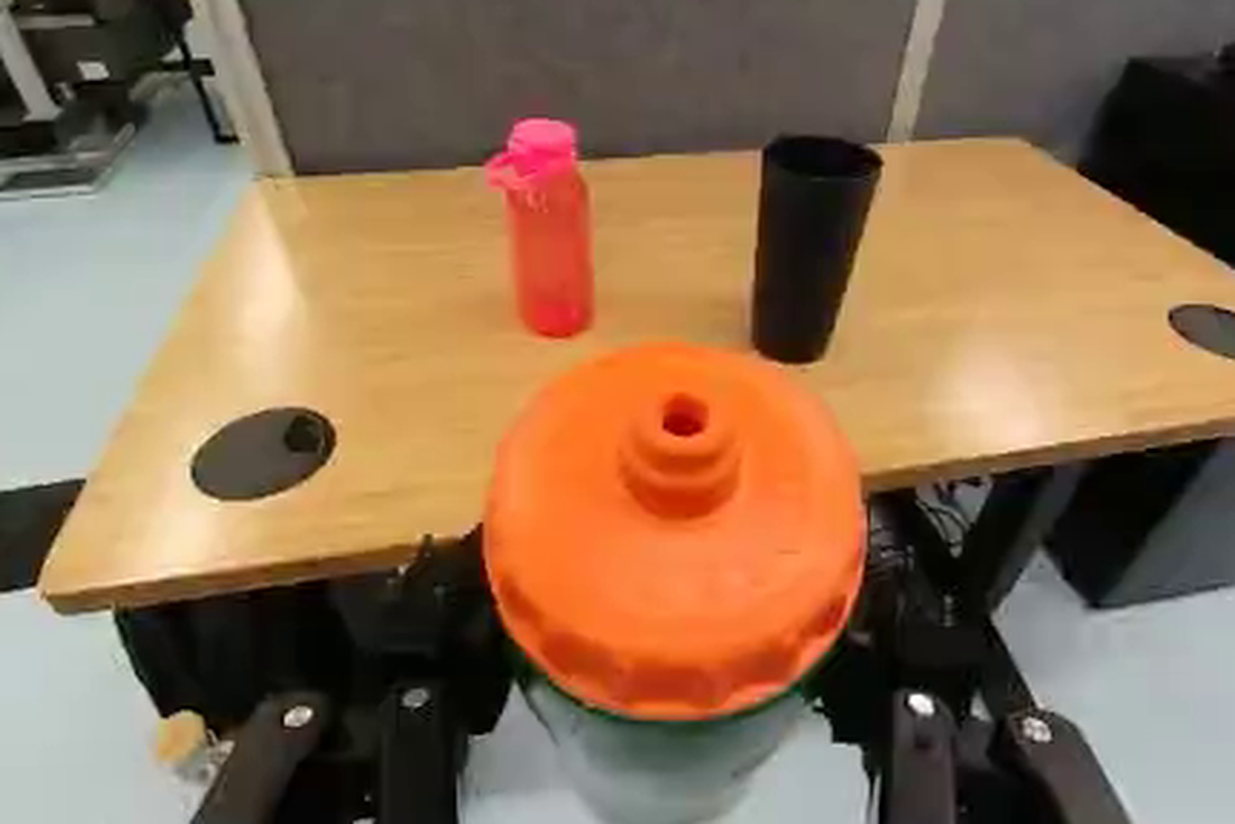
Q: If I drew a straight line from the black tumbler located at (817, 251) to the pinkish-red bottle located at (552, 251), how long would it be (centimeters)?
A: around 21.2 cm
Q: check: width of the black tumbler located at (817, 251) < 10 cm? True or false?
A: true
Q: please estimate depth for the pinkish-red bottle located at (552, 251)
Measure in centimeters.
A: around 55.9 cm
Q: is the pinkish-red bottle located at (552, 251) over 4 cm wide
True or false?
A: true
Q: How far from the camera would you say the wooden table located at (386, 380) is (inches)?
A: around 21.8 in
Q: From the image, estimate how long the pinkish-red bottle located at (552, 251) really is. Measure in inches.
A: around 7.2 in
